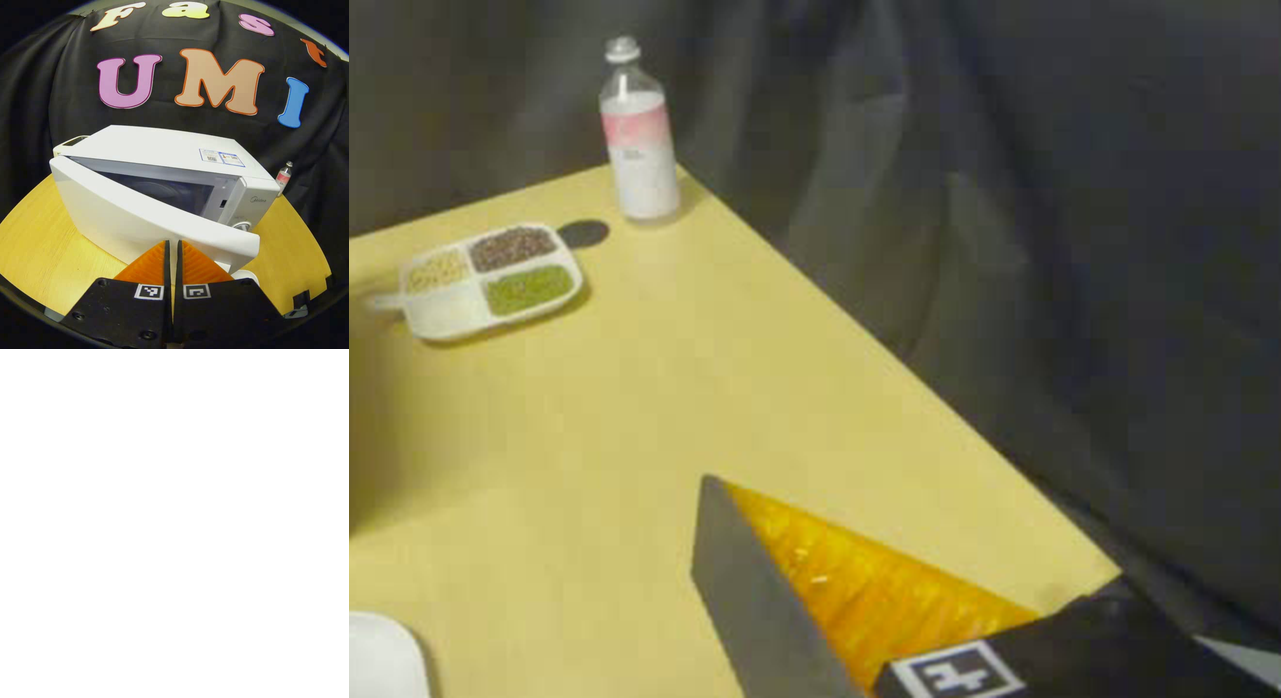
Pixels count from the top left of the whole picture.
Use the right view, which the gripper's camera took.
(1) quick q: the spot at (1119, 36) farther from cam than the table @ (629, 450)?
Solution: Yes
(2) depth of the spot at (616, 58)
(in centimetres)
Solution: From where the picture was taken, the spot at (616, 58) is about 60.1 cm away.
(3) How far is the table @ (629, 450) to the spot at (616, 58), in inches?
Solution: The real-world distance between the table @ (629, 450) and the spot at (616, 58) is approximately 15.3 in.
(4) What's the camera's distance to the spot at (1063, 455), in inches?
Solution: The estimated depth of the spot at (1063, 455) from the camera is 39.4 in.
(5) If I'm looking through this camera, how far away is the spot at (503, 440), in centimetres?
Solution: Measured from the camera, the spot at (503, 440) is 48.1 cm away.
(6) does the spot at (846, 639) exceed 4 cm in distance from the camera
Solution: Yes
